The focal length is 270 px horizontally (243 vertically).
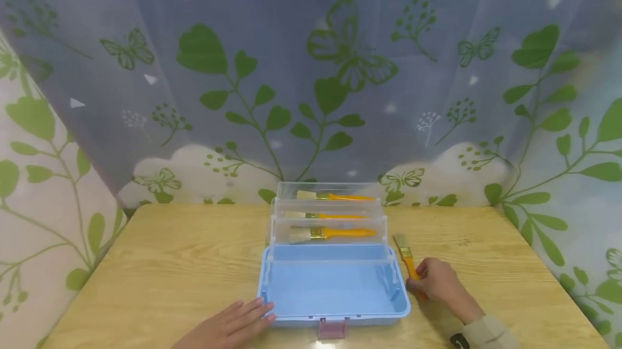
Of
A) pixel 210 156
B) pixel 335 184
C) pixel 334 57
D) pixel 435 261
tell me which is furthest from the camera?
pixel 335 184

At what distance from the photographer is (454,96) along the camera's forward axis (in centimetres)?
53.6

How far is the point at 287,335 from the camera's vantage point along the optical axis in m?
0.48

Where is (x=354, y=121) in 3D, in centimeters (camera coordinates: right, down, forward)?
(9.0, -12.2, 55.2)

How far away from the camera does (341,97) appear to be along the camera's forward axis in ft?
1.69

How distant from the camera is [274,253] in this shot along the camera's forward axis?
545 millimetres

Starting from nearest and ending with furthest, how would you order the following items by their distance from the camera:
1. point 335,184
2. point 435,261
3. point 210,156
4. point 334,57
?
point 334,57 < point 435,261 < point 210,156 < point 335,184

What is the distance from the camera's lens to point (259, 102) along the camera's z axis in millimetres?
518

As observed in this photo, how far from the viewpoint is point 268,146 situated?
1.924 ft

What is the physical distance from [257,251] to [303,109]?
1.200ft

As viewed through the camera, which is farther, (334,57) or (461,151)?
(461,151)

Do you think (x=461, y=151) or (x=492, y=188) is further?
(x=492, y=188)

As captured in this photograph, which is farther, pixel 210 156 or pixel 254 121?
pixel 210 156

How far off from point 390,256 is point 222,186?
0.44m

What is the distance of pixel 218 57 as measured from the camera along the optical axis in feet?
1.50

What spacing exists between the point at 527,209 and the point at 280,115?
64.3 centimetres

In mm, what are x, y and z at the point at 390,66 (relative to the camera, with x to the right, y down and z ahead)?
(140, -212, 467)

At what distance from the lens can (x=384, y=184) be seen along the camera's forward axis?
0.69m

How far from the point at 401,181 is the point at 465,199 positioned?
20.7 cm

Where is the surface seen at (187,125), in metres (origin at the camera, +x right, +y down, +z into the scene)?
(-0.252, -0.111, 0.559)

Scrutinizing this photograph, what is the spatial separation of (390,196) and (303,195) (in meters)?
0.25

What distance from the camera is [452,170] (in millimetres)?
667

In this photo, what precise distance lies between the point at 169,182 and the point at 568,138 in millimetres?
878
